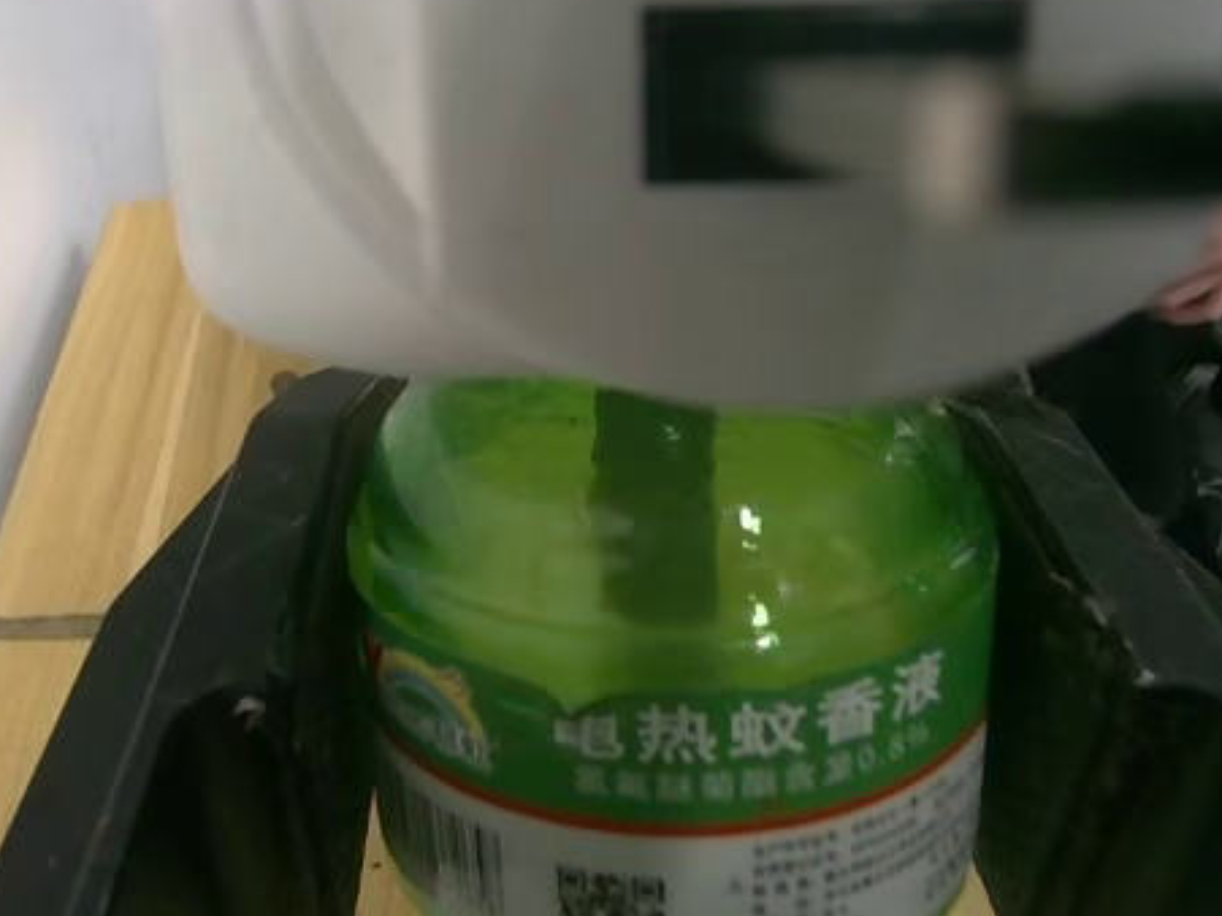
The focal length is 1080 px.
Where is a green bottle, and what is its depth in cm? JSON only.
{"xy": [676, 640], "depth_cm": 5.7}
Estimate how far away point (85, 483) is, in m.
0.355
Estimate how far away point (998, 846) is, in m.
0.069
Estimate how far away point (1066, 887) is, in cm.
6.3
